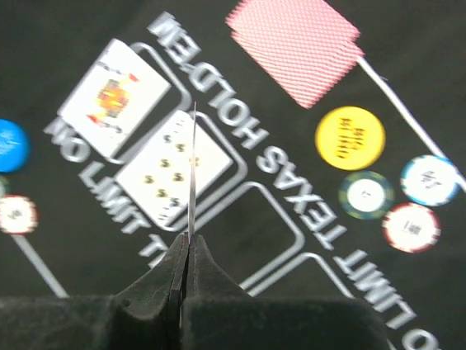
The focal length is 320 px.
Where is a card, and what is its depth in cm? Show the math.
Pixel: (120, 88)
Opposite edges: (82, 135), (143, 61)
Apparent size = sqrt((143 - 82)^2 + (135 - 61)^2) = 96 px
Physical size: about 8.8 cm
Distance = focal length * physical size / apparent size = 320 * 8.8 / 96 = 29.3 cm
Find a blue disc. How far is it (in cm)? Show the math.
Pixel: (1, 140)
Opposite edges: (2, 120), (2, 172)
Apparent size = 172 - 120 = 52 px
Physical size: about 5.0 cm
Distance = focal length * physical size / apparent size = 320 * 5.0 / 52 = 30.8 cm
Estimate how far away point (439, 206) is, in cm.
25.7
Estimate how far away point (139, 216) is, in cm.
29.9
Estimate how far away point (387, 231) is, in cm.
26.5
